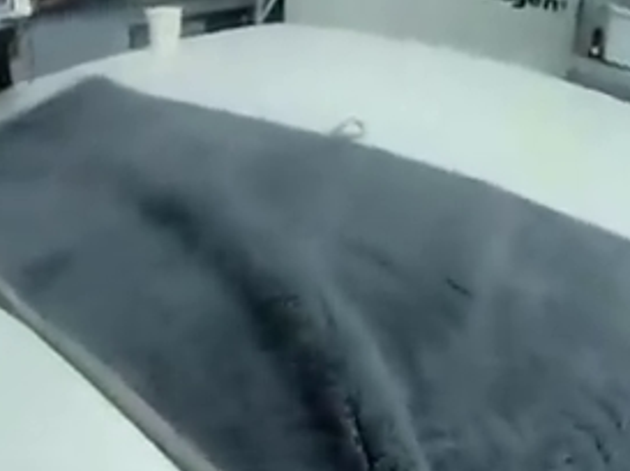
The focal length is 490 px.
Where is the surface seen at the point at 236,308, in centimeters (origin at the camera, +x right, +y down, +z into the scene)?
(-3.9, 3.6, 24.2)

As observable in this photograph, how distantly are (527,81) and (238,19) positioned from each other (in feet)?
7.606

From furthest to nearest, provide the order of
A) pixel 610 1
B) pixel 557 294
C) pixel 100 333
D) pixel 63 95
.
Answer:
pixel 610 1, pixel 63 95, pixel 557 294, pixel 100 333

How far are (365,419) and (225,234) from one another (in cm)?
15.8

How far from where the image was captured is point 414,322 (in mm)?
238

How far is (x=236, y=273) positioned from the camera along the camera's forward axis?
26.6 centimetres

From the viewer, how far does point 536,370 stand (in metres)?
0.212

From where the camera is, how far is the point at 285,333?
22.6 centimetres

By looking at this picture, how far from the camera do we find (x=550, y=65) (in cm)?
232.8

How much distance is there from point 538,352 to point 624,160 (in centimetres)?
44.5

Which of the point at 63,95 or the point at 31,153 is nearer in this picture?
the point at 31,153

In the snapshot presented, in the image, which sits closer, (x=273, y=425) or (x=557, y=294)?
(x=273, y=425)

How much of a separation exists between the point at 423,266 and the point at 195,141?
25.3cm

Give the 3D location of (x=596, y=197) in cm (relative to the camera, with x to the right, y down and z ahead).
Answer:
(26.9, -4.3, 41.2)

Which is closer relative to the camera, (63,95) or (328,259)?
(328,259)

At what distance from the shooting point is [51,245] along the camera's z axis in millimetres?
287

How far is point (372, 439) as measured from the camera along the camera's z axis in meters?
0.175

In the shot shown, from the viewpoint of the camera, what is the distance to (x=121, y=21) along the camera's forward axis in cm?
211.8

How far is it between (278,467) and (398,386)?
0.065 m

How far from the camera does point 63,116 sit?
19.92 inches

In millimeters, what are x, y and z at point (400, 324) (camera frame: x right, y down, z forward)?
(43, 43, 237)

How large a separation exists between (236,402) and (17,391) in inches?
4.14

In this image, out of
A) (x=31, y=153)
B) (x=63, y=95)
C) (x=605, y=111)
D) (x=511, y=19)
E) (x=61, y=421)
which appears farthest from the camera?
(x=511, y=19)
